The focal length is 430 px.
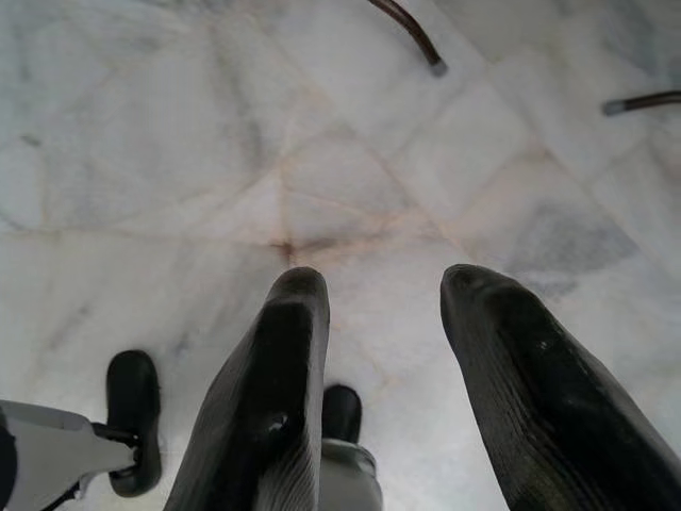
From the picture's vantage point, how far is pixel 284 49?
2.556ft

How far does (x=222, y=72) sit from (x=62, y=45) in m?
0.326

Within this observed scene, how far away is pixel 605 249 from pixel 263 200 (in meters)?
0.585

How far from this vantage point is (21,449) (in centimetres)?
35.0

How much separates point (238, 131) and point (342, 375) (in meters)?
0.437

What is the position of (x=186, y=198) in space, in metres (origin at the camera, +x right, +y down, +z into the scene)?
(-0.249, -0.082, 0.700)

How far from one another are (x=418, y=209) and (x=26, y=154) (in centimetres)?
65.5

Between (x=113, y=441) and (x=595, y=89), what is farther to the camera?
(x=595, y=89)

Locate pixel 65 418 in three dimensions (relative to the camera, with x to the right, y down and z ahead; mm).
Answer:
(-275, 170, 429)

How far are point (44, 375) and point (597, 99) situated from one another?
108.1cm

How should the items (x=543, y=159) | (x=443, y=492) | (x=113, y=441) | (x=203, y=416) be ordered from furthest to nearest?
1. (x=543, y=159)
2. (x=443, y=492)
3. (x=113, y=441)
4. (x=203, y=416)

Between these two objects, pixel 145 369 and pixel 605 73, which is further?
pixel 605 73

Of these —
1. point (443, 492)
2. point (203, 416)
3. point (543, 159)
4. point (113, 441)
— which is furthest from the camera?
point (543, 159)

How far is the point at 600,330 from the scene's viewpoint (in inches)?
27.26

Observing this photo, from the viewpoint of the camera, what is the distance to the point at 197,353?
647 mm

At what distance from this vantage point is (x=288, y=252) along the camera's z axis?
0.690 metres

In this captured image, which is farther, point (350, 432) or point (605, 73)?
point (605, 73)

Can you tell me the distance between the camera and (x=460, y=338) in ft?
0.296

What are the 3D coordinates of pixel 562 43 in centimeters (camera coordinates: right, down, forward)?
(45.2, -41.8, 87.1)

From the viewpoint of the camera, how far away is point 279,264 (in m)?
0.685

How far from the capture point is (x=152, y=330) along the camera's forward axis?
25.60 inches

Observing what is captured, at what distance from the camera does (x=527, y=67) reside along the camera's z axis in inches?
33.21

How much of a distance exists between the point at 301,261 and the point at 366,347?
16.9 centimetres
